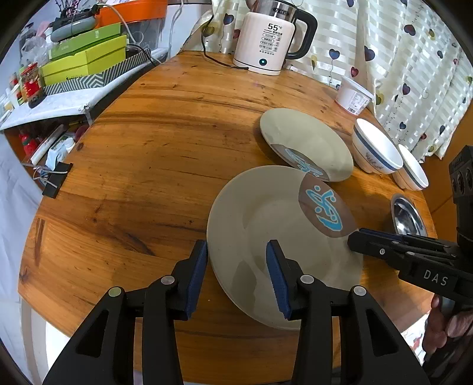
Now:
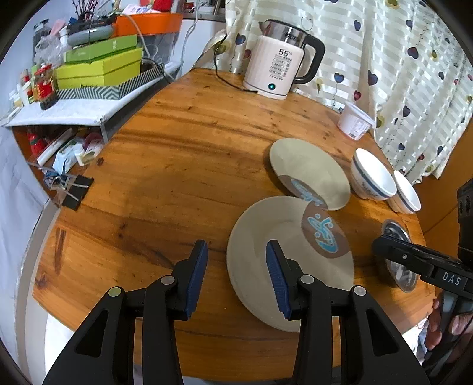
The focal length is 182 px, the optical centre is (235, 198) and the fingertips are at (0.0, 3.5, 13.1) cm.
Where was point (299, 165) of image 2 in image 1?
[293, 134]
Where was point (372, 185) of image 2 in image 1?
[377, 156]
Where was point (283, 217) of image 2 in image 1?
[277, 191]
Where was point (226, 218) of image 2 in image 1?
[209, 193]
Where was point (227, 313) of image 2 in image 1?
[213, 307]
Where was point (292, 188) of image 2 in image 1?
[287, 158]
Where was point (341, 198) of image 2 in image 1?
[344, 170]
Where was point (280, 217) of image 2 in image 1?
[274, 191]
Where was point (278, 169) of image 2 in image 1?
[270, 138]
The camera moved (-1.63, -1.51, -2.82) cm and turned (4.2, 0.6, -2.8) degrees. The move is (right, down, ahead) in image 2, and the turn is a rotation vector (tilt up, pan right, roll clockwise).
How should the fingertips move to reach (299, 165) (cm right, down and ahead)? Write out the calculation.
Same point in image 1: (293, 134)
Lens distortion: too large to triangulate
Depth ≈ 27.6 cm
Right of the camera ≈ 10.2 cm
Down from the camera ≈ -5.3 cm
From the fingertips = (right, down, depth) - fingertips = (10.2, -5.3, 27.6) - (0.0, 3.5, 13.1) = (10.2, -8.8, 14.5) cm
Between the fingers? no
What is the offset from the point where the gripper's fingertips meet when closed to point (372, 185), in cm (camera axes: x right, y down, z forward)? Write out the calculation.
Same point in image 1: (377, 156)
Lens distortion: too large to triangulate
Depth ≈ 23.5 cm
Right of the camera ≈ 22.3 cm
Down from the camera ≈ -2.1 cm
From the fingertips = (right, down, depth) - fingertips = (22.3, -2.1, 23.5) - (0.0, 3.5, 13.1) = (22.3, -5.6, 10.4) cm
Between the fingers? no
